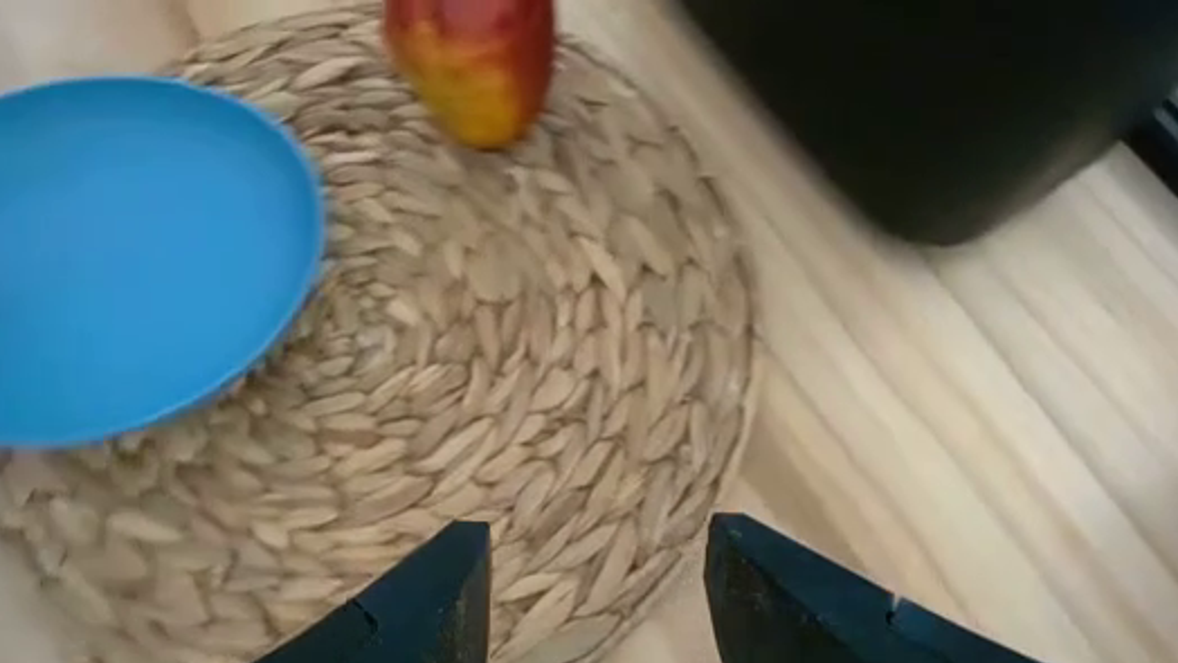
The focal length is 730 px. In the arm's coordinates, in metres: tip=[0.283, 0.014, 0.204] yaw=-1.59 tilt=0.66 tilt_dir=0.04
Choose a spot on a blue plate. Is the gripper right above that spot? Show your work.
Blue plate: at (91, 277)
Spot straight below the gripper: (587, 598)
Gap right in the image ≈ -0.236 m
Gap up in the image ≈ 0.146 m
Image right, in the arm's axes = (cos(yaw), sin(yaw)) = (cos(-1.59), sin(-1.59)) = (-0.019, -1.000)
Image up, in the arm's axes = (-sin(yaw), cos(yaw)) = (1.000, -0.019)
Move = gap right · image right + gap up · image up = -0.236 · (-0.019, -1.000) + 0.146 · (1.000, -0.019) = (0.150, 0.233) m
Goal = tip + move = (0.283, 0.014) + (0.150, 0.233) = (0.433, 0.247) m
Distance to move = √(0.150² + 0.233²) = 0.277 m
Lined up (within 0.02 m)? 0.277 ≥ 0.02, so no
